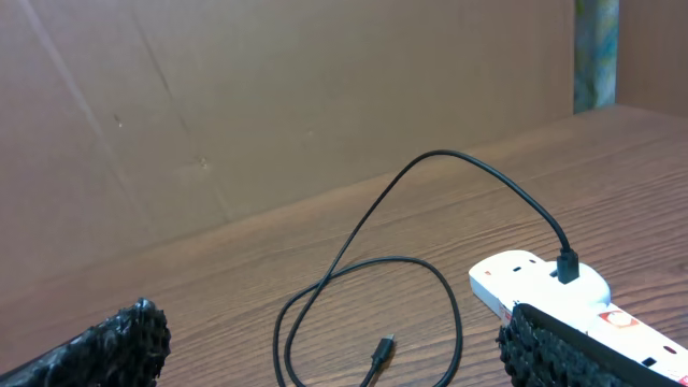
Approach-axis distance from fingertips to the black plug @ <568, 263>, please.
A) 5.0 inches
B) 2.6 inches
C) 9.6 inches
A)
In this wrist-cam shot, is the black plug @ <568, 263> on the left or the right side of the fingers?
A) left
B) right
B)
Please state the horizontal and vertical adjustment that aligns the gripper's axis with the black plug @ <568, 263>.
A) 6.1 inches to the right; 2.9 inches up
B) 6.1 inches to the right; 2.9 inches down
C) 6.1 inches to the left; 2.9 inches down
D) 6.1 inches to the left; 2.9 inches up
B)
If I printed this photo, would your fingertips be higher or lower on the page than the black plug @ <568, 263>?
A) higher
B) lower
B)
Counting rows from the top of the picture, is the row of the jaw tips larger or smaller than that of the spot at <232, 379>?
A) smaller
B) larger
A)
